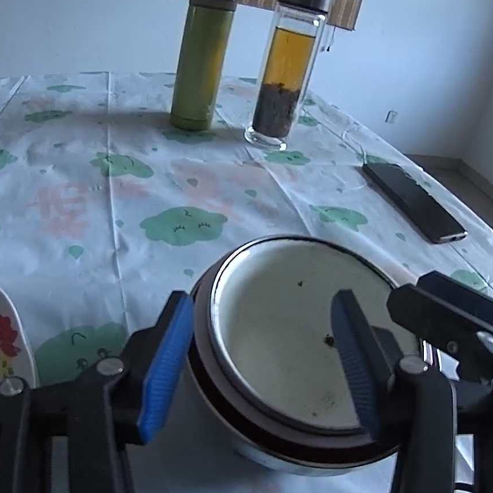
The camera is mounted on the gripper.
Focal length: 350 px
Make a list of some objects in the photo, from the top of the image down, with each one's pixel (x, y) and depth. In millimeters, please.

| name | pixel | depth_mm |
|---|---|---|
| black smartphone | [431, 219] | 386 |
| white enamel bowl | [264, 360] | 155 |

